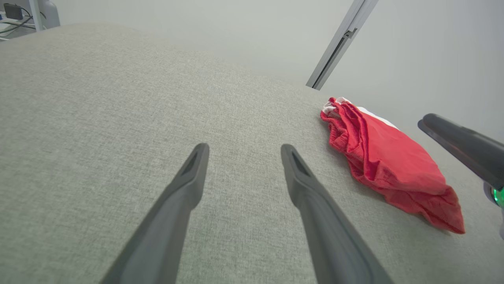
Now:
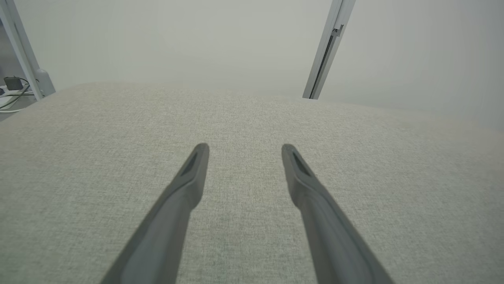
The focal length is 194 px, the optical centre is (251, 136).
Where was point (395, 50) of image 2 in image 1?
[397, 63]
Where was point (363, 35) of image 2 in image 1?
[372, 42]
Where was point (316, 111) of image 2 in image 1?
[318, 96]
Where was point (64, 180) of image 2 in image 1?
[93, 94]
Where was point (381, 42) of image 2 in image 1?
[387, 53]
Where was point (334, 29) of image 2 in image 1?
[347, 30]
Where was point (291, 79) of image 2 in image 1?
[297, 68]
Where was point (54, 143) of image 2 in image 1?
[81, 64]
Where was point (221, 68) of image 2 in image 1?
[234, 43]
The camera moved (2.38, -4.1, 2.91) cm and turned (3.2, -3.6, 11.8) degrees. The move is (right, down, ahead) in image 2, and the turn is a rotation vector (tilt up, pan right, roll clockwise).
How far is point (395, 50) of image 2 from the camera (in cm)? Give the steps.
Match in image 1: (397, 63)
Lens distortion: small
Without the rotation = (397, 63) rotated by (-3.2, 3.6, -11.8) degrees = (395, 42)
Disparity in y = 42 - 50 = -8 px, too small to triangulate
Depth ≈ 64.5 cm
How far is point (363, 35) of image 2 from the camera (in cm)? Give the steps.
Match in image 1: (372, 42)
Lens distortion: small
Without the rotation = (372, 42) rotated by (-3.2, 3.6, -11.8) degrees = (364, 28)
Disparity in y = 28 - 35 = -7 px, too small to triangulate
Depth ≈ 62.3 cm
